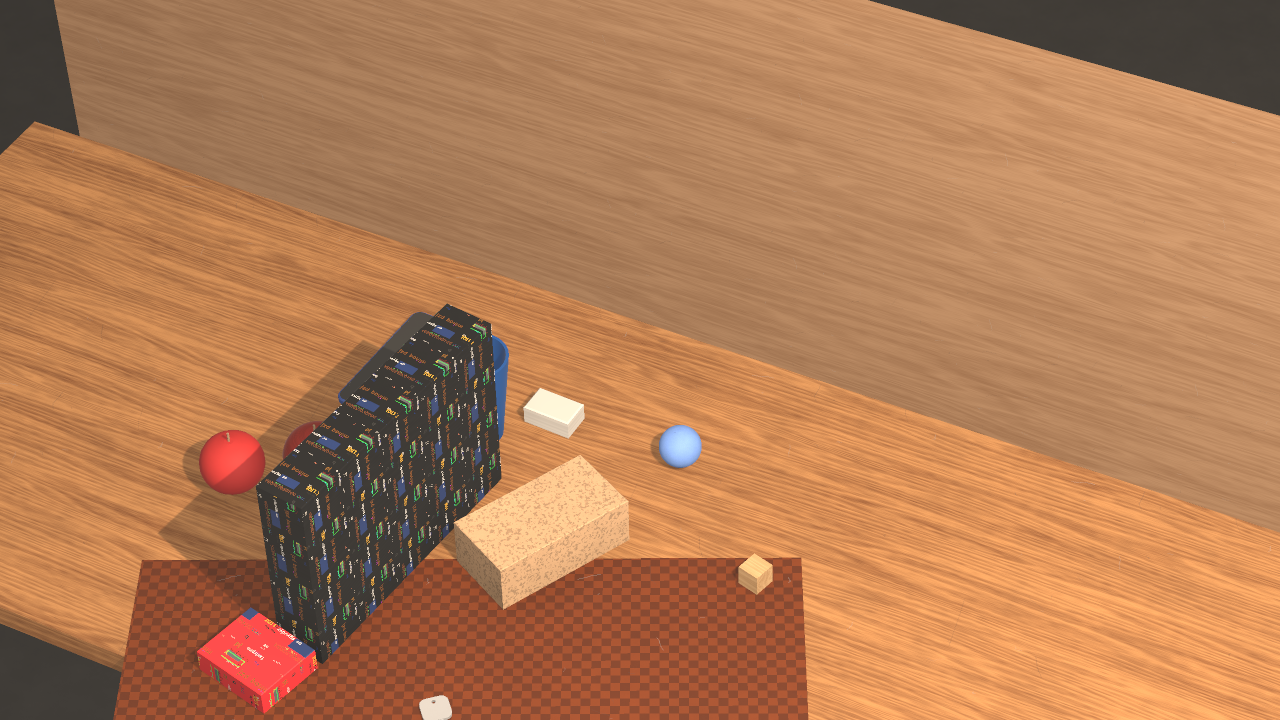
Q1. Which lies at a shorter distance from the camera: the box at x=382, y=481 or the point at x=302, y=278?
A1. The box at x=382, y=481

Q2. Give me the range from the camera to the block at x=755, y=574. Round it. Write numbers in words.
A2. Two hundred seventy-four centimetres

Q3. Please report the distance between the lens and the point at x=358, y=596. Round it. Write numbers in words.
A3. Two hundred seventy centimetres

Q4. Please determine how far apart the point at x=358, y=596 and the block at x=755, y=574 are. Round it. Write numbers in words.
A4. Thirty-eight centimetres

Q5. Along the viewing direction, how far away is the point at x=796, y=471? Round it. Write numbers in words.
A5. Two hundred eighty-seven centimetres

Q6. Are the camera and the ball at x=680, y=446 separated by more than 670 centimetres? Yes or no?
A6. No

